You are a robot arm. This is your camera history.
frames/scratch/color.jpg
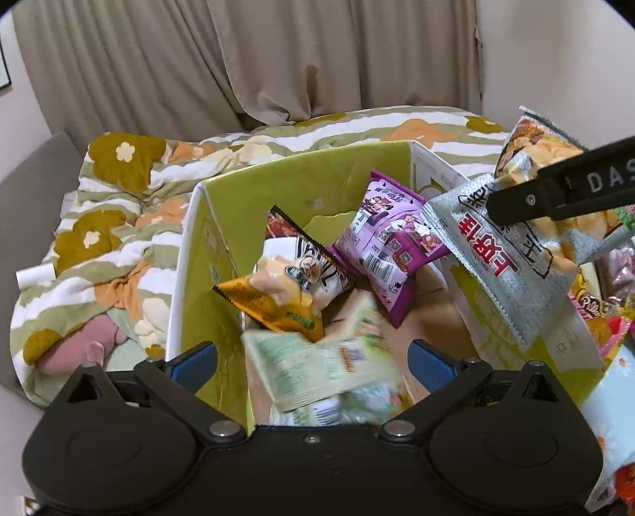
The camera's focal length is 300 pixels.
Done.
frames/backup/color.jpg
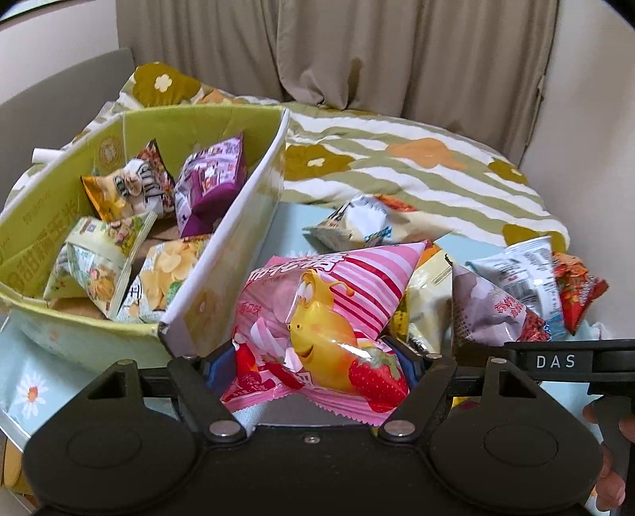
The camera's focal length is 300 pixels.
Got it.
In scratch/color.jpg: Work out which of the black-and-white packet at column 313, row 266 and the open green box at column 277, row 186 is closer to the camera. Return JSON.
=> {"result": "black-and-white packet"}
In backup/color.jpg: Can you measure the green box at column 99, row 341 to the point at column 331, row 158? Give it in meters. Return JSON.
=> {"result_m": 0.820}
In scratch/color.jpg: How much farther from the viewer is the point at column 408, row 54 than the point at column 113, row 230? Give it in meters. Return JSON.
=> {"result_m": 0.311}
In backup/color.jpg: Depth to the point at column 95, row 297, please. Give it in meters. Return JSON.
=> {"result_m": 0.207}
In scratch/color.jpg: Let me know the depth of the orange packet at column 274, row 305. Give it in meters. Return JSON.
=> {"result_m": 0.237}
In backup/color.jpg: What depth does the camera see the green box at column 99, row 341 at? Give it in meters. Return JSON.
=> {"result_m": 0.131}
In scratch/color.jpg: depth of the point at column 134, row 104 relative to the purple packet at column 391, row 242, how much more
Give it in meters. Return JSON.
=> {"result_m": 0.761}
